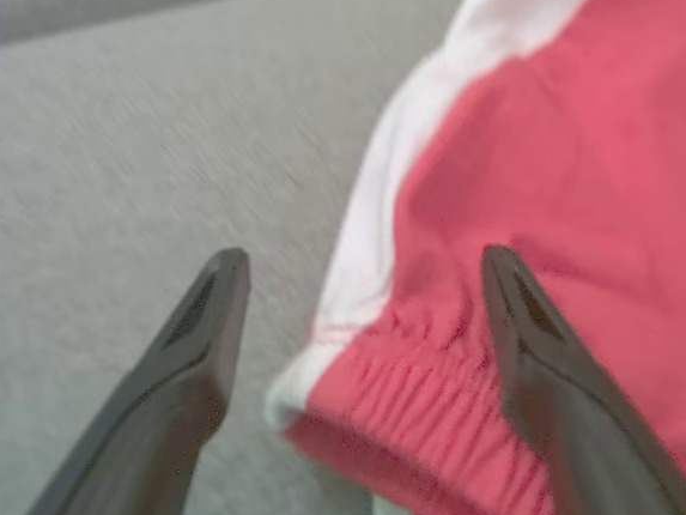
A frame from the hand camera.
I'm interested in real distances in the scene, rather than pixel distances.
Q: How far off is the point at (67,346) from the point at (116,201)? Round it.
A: It comes to 0.05m.
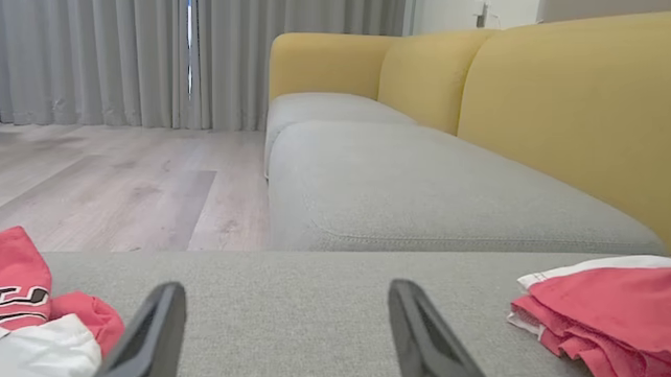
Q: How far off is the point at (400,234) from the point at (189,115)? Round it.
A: It comes to 3.23m.
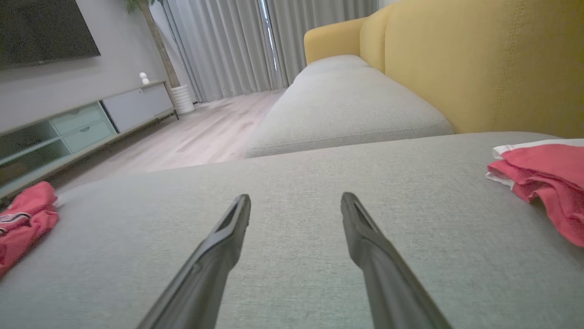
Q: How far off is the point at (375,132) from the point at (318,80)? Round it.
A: It comes to 0.73m.
